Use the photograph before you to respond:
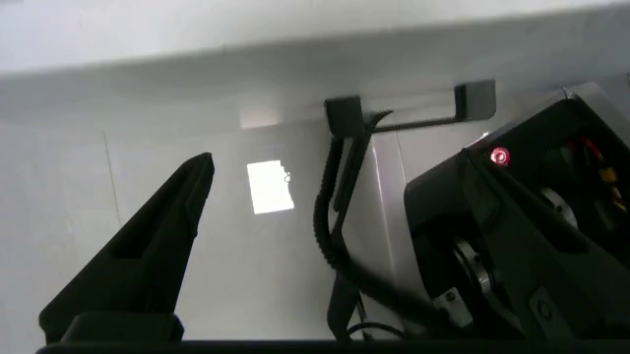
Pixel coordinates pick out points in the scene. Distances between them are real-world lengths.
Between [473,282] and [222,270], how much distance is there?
40.5 cm

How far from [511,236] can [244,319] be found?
55.4 cm

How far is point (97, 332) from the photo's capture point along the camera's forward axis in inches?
2.51

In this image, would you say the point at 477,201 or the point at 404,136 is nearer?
the point at 477,201

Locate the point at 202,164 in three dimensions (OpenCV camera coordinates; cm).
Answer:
(-4.1, -0.7, 12.1)

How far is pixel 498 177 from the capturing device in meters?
0.108

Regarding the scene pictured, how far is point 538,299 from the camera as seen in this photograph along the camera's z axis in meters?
0.086

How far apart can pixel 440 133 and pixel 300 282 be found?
34.6 cm

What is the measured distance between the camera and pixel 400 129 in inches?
16.07

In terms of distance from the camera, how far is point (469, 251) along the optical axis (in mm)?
434

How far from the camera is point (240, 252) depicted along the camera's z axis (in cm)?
57.0

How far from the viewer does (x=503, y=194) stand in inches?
3.97

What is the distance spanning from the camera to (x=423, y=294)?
455 millimetres

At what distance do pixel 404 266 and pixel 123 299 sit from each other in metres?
0.420

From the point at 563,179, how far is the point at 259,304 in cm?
50.6

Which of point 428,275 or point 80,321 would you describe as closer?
point 80,321

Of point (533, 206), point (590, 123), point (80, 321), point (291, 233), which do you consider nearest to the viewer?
point (80, 321)

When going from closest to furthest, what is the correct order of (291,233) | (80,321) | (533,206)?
(80,321) → (533,206) → (291,233)

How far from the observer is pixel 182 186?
0.109 metres

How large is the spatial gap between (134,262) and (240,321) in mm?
545

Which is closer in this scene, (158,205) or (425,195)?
(158,205)

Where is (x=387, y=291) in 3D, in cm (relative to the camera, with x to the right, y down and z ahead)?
(9.9, 14.5, 43.4)

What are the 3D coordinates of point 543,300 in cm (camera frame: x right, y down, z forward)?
(6.0, 3.1, 8.4)
